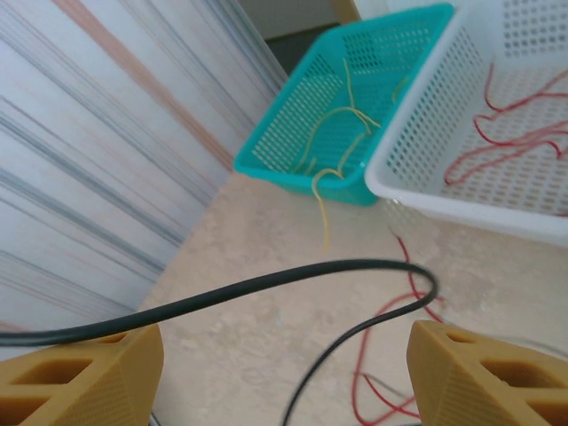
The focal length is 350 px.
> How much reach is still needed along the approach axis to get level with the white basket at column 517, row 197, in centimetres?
29.9 centimetres
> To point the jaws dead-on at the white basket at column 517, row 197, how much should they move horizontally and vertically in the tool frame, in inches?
right 10.5 inches, then down 3.7 inches
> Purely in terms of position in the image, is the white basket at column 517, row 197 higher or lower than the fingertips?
higher
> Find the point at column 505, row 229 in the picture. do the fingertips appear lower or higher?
lower
